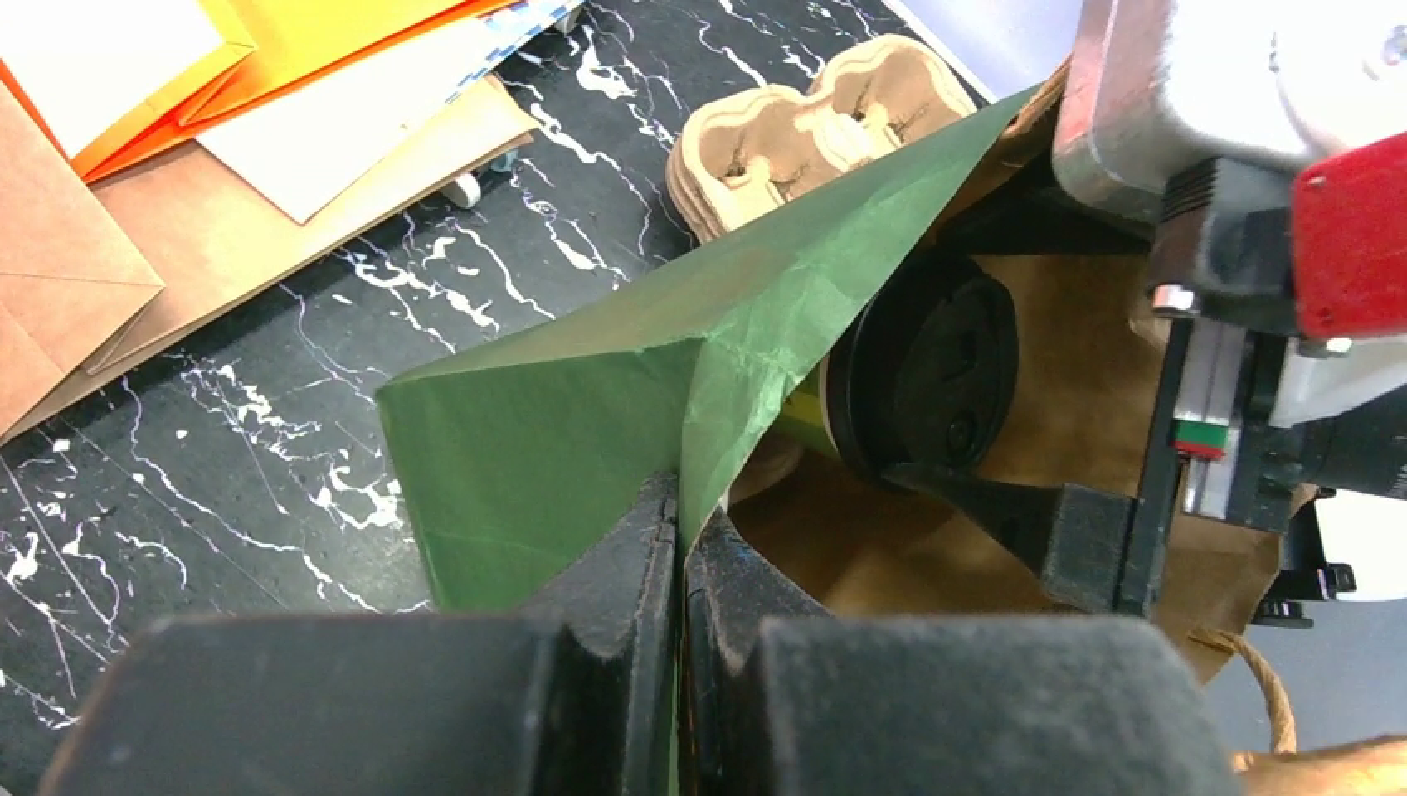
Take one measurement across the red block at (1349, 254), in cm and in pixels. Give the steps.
Real span ≈ 1.9 cm
Edges: (1349, 151), (1349, 335)
Apparent span = 335 − 151 = 184 px
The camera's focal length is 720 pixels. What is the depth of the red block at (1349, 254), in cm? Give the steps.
Distance = focal length × real span ÷ apparent span = 720 × 1.9 ÷ 184 = 7.4 cm
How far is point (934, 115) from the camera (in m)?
0.48
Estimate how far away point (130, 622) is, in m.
0.33
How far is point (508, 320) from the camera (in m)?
0.41
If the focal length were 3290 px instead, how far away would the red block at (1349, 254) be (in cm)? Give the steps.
Distance = focal length × real span ÷ apparent span = 3290 × 1.9 ÷ 184 = 34.0 cm
